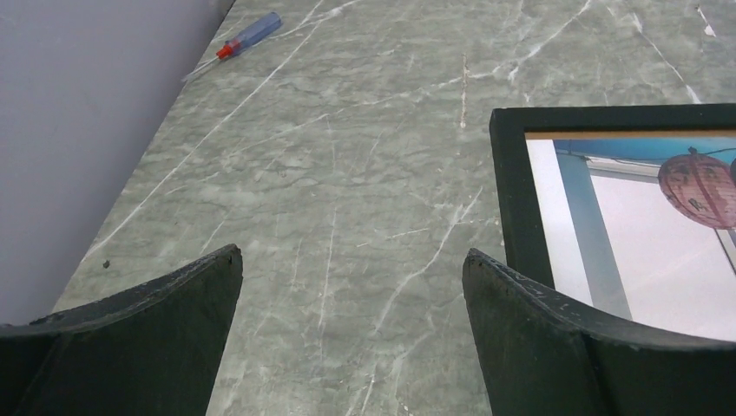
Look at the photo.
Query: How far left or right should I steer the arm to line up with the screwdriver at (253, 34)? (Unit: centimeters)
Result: The left/right displacement of the screwdriver at (253, 34) relative to the tool tip is 12.0 cm to the left.
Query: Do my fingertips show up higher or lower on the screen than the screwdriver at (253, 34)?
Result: In the 2D image, the fingertips appear lower than the screwdriver at (253, 34).
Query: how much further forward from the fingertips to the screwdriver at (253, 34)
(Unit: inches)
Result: In the pointing direction, the distance still to close between the jaws and the screwdriver at (253, 34) is 12.6 in.
